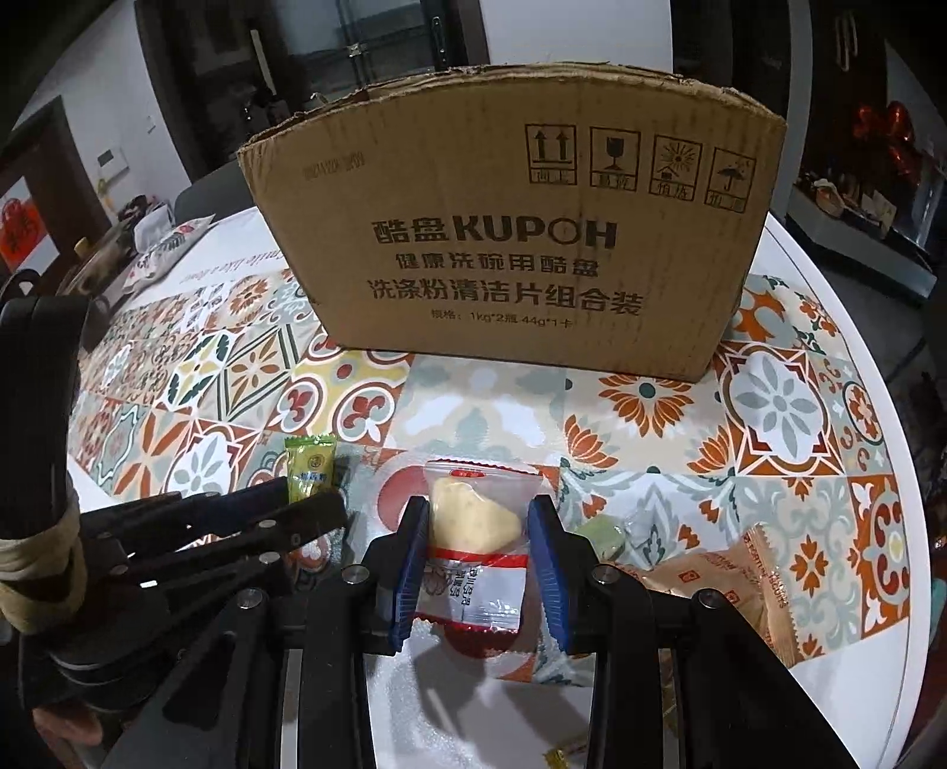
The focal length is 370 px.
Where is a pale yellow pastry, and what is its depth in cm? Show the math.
Position in the image: (468, 522)
Endpoints: (431, 510), (522, 525)
Size in the image = sqrt((522 - 431)^2 + (525 - 510)^2) = 92 px
True size: about 3.0 cm
Depth = focal length * true size / size in the image = 370 * 3.0 / 92 = 12.1 cm
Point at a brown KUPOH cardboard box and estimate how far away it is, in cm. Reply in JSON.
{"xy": [560, 215], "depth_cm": 12.0}
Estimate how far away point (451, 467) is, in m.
0.127
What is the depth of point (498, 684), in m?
0.115
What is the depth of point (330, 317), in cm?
20.7
